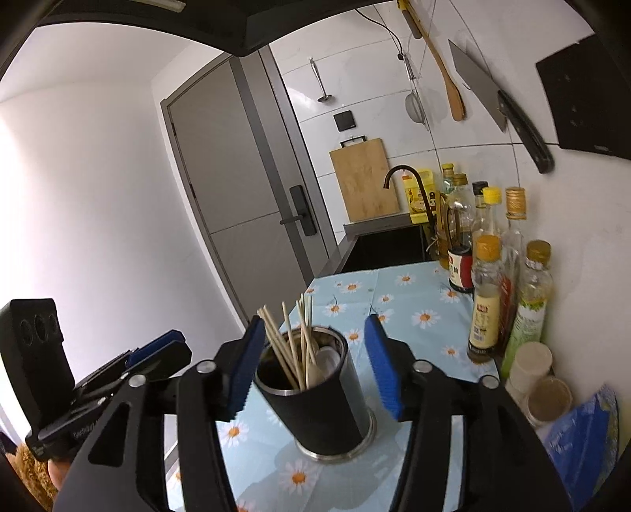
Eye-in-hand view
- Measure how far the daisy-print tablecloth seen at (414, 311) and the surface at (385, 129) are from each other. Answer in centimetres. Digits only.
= 85.7
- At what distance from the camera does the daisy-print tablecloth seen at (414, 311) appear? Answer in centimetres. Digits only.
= 48.6
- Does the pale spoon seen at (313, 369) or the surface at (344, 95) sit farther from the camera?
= surface at (344, 95)
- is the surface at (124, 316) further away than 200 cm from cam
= no
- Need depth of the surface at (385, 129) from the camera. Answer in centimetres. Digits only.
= 95.1
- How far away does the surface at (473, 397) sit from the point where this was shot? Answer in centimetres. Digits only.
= 6.3
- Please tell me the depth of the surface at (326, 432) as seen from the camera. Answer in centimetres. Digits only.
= 21.5
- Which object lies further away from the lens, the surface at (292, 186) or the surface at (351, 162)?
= surface at (292, 186)
